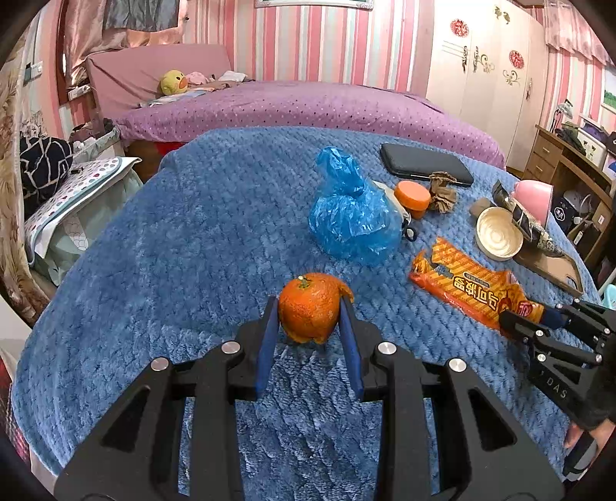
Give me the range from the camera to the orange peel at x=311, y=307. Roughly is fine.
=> 103 millimetres
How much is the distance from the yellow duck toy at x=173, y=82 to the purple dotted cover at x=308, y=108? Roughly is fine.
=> 1216 millimetres
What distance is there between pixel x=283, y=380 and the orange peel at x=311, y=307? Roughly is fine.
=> 47 millimetres
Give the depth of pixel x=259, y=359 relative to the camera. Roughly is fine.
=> 73 millimetres
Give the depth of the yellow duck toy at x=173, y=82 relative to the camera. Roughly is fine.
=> 1216 millimetres
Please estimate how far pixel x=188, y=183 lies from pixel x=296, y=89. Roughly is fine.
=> 1277 millimetres
